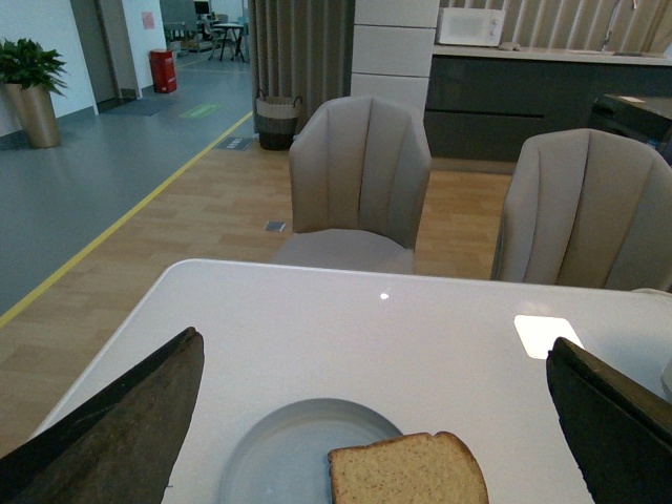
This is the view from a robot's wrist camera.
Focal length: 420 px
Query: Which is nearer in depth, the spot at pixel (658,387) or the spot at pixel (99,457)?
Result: The spot at pixel (99,457), I think.
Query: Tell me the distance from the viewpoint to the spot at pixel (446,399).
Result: Maybe 53.4 cm.
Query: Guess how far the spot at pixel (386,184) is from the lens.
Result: Roughly 125.4 cm.
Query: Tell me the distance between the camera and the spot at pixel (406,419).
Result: I'd say 50.6 cm.
